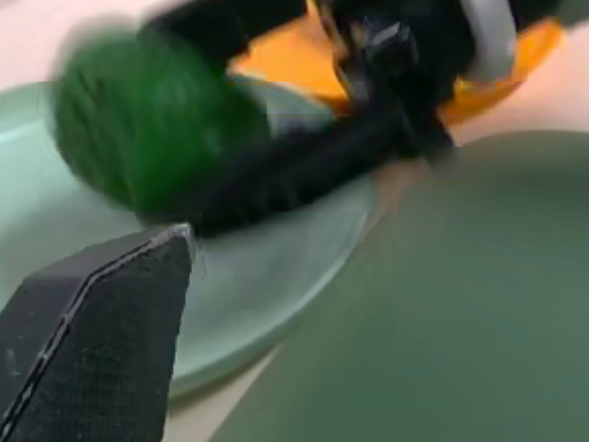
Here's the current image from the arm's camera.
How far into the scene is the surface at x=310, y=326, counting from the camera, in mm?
around 259 millimetres

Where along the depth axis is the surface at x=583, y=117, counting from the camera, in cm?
around 34.5 centimetres

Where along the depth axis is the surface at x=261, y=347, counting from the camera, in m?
around 0.254 metres

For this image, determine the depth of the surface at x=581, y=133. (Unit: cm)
around 33.1 centimetres

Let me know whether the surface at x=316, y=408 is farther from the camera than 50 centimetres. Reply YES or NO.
NO

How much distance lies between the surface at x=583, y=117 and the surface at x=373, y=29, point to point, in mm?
around 159 millimetres

